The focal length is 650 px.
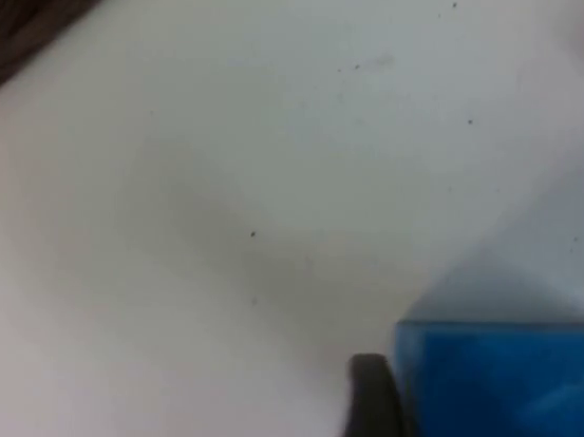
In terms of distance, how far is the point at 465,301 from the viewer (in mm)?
142

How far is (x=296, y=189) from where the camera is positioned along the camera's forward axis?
0.487ft

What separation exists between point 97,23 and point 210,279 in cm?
6.8

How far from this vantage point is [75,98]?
0.16 metres

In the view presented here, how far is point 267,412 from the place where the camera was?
0.468 ft

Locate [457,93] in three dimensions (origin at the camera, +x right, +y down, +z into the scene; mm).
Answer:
(37, -28, 148)

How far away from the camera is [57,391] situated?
5.82 inches

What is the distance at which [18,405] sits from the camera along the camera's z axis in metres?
0.15

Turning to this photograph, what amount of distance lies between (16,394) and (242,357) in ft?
0.17

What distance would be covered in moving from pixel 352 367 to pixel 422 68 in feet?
0.23

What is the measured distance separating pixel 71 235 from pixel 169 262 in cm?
2.5

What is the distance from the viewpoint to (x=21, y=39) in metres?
0.14

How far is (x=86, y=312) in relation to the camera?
150mm

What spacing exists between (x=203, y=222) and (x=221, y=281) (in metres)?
0.01

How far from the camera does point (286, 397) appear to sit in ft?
0.47

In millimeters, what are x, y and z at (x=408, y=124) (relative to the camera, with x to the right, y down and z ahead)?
(26, -21, 148)

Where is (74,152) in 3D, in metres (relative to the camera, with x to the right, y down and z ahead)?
(-0.052, -0.016, 0.155)

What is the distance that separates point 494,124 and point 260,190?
5.5 cm
